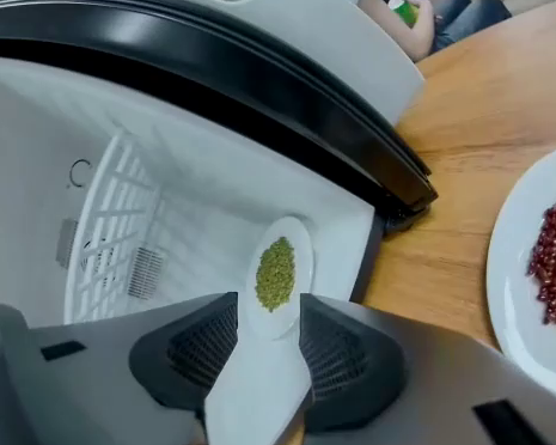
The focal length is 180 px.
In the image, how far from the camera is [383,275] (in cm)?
17.2

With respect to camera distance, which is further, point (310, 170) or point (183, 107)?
point (310, 170)

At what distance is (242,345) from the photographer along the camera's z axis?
261mm

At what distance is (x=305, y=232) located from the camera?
20.0 cm

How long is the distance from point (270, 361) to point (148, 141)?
26.0cm

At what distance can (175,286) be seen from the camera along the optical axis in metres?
0.277

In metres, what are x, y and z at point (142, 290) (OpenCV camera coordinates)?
(-0.227, 0.119, 0.254)

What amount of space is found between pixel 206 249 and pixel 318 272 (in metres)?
0.203

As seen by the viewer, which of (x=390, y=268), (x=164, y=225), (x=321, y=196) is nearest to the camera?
(x=321, y=196)

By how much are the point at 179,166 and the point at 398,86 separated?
20.9cm

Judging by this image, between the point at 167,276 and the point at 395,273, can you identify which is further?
the point at 167,276

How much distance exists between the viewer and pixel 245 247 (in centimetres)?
32.4

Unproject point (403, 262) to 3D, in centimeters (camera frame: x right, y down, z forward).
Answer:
(12.2, 4.0, 15.7)

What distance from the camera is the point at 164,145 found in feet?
0.402

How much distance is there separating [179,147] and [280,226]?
0.540ft

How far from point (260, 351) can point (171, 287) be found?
0.180 metres

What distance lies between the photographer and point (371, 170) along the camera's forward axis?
0.359 feet

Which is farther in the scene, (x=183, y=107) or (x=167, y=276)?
(x=167, y=276)

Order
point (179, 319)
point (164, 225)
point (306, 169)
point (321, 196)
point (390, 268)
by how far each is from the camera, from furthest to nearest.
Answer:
point (164, 225)
point (390, 268)
point (321, 196)
point (306, 169)
point (179, 319)

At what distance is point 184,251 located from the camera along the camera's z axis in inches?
11.10

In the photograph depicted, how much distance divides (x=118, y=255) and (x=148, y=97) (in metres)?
0.199

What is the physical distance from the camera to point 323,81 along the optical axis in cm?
7.3

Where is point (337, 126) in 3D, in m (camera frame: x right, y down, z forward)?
(0.033, -0.051, 0.087)
